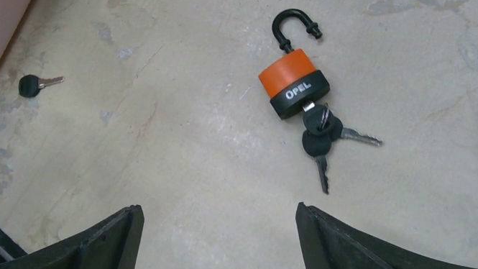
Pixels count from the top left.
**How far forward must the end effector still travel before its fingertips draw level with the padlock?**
Approximately 12.2 centimetres

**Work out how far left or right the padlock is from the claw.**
Right by 5.8 centimetres

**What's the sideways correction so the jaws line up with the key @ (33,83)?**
Left by 22.0 centimetres

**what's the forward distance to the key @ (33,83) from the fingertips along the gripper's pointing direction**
Approximately 22.3 centimetres

